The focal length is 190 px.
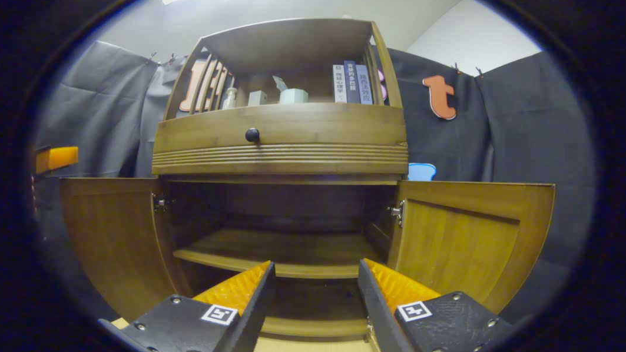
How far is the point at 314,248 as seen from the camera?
1.629 feet

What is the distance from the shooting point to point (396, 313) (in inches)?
2.36

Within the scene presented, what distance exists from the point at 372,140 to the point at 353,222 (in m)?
0.437

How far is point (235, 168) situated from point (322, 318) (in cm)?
60.3

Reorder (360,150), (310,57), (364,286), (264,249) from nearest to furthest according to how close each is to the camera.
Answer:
(364,286) → (360,150) → (264,249) → (310,57)

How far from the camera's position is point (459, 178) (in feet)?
2.387

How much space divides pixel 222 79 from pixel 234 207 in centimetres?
66.3

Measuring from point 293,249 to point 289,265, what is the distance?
0.333 ft

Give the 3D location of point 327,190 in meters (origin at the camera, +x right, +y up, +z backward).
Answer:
(0.053, -0.061, -0.702)

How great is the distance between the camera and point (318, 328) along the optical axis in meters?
0.415

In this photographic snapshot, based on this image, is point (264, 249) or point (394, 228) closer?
point (394, 228)

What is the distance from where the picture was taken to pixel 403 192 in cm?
33.2

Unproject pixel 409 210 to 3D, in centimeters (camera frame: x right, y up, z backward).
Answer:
(17.7, -7.0, -30.8)

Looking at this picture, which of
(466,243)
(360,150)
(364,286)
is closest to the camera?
(364,286)

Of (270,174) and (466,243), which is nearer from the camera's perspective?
(466,243)

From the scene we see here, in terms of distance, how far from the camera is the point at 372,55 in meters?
0.531

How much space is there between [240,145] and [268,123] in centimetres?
7.2

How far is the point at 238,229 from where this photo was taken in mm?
652

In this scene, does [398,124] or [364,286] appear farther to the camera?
[398,124]

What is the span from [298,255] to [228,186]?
18.70 inches

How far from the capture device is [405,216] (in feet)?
1.042

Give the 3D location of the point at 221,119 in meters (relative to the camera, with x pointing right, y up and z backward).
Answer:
(-0.194, 0.138, -0.354)

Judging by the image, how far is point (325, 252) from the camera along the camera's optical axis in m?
0.465
